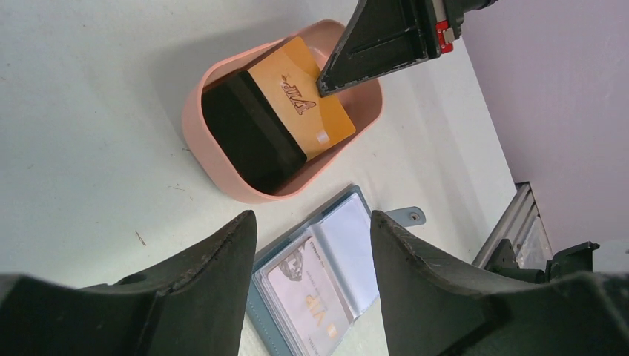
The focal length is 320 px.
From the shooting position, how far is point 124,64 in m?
0.21

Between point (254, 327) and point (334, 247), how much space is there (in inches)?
3.59

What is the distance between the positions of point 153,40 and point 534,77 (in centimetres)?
65.5

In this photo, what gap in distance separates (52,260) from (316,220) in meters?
0.18

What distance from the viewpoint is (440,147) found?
45.7 centimetres

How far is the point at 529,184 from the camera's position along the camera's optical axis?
67.6cm

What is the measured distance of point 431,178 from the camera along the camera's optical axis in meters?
0.43

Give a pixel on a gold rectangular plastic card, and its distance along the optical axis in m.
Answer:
(304, 111), 0.250 m

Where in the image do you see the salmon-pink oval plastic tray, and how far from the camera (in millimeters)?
(194, 141), 207 millimeters

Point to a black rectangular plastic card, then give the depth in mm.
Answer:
(252, 141), 241 mm

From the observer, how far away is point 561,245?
0.68 m

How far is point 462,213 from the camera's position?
0.47 meters

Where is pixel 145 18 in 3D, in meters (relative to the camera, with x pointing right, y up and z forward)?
(-0.119, 0.112, 0.220)

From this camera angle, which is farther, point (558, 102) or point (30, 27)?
point (558, 102)

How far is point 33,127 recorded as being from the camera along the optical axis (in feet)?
0.56

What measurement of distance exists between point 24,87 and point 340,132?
0.20 m

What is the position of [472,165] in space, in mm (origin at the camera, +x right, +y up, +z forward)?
(253, 22, 514)

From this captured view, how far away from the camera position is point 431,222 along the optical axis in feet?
1.33

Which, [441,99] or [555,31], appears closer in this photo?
[441,99]

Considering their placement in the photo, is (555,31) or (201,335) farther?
(555,31)

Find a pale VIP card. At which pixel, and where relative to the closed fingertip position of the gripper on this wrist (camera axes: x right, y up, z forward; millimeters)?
(311, 304), offset (-2, -81, 101)
